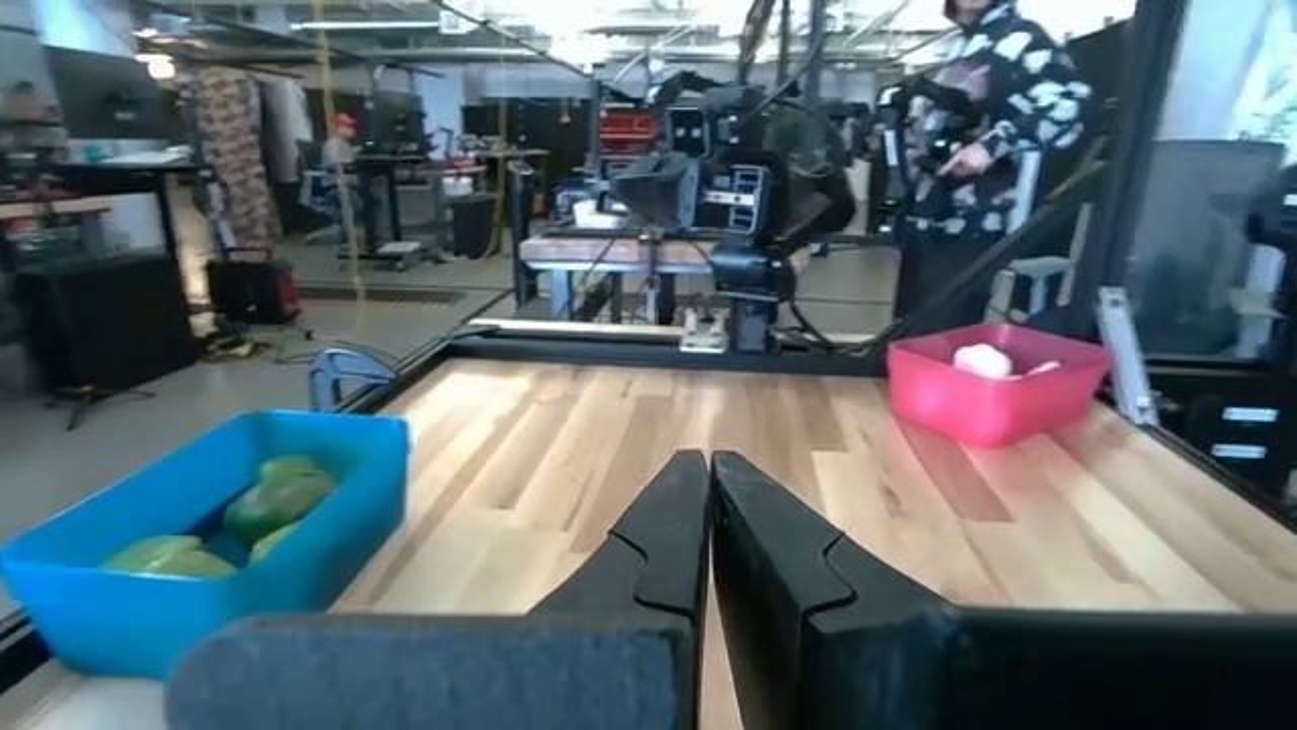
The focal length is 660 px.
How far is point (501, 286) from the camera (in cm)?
476.2
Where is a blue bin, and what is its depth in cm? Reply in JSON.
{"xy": [118, 621], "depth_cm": 29.7}
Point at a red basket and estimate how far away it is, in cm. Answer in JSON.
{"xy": [987, 412], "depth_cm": 54.8}
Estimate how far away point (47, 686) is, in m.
0.31
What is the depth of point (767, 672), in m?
0.07
